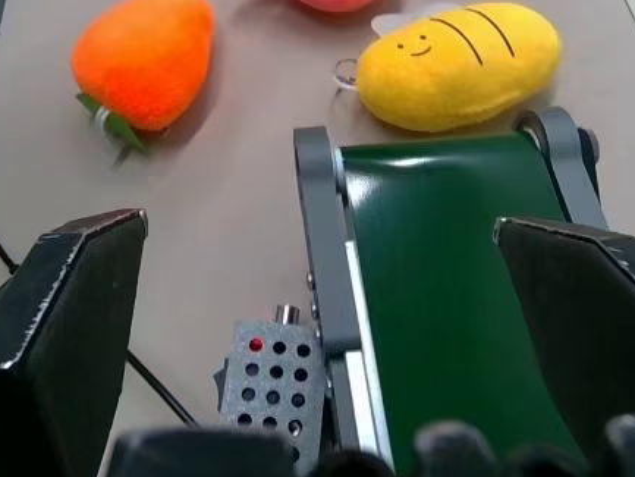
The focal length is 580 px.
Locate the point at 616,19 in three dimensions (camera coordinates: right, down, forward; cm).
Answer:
(17.9, -13.1, 34.9)

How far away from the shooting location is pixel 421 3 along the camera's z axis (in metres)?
0.347

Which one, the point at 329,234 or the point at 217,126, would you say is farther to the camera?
the point at 217,126

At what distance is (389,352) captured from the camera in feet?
0.658

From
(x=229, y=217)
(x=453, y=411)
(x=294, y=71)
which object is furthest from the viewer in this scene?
(x=294, y=71)

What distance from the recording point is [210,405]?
0.251 metres

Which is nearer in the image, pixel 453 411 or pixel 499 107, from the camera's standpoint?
pixel 453 411

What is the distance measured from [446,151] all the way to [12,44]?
26.5 cm

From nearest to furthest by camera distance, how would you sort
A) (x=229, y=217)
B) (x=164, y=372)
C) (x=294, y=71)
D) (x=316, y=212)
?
(x=316, y=212)
(x=164, y=372)
(x=229, y=217)
(x=294, y=71)

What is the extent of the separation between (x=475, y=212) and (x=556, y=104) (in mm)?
131

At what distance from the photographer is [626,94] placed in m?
0.325

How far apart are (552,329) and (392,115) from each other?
212 mm

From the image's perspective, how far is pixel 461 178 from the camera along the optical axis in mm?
230

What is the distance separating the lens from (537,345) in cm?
9.5

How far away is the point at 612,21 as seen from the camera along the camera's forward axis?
1.142ft

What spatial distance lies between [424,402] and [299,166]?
0.313 feet

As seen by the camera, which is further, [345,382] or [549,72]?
[549,72]

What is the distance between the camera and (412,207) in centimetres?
22.4

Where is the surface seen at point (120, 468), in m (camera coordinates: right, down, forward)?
(-0.016, 0.019, 0.047)

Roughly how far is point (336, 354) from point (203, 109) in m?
0.170

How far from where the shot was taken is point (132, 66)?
27.2cm

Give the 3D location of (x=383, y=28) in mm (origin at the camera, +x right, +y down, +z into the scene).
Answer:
(37, -118, 323)

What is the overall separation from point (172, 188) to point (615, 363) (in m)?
0.246
